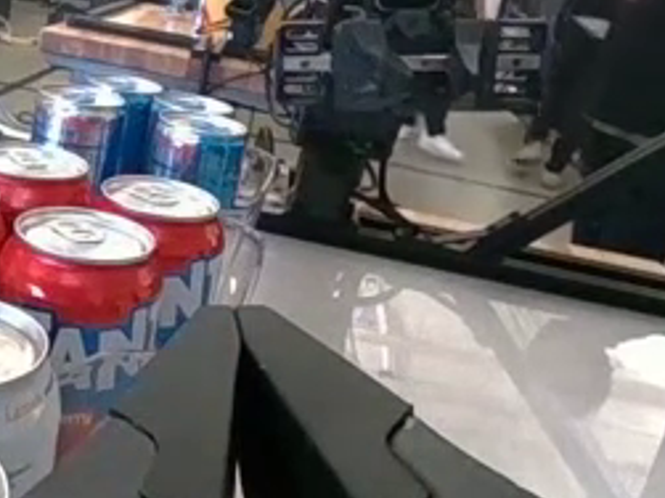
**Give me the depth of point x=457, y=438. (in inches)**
19.9 inches

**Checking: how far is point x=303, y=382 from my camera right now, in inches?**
3.3 inches

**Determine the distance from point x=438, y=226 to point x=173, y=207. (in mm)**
483 millimetres

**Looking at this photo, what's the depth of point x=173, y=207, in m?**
0.372 metres

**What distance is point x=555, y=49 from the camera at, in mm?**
622 millimetres

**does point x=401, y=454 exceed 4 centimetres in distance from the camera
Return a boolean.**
True

